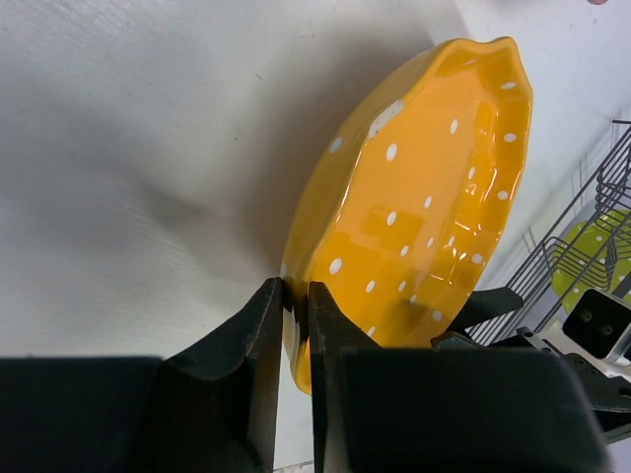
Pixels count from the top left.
### Does the camera see the spot at pixel [385, 219] from a shorter distance than the spot at pixel [50, 168]? Return a boolean.
false

### How far from the camera would you say the spot at pixel [388, 274] is? Answer in m. Number only.
0.242

### Which one is closer to the lens, the spot at pixel [104, 201] or the spot at pixel [620, 334], in this image?
spot at pixel [104, 201]

### distance camera the spot at pixel [134, 236]
Answer in m. Number only.
0.155

### Depth reading at the spot at pixel [215, 59]? Answer in m. Number only.
0.138

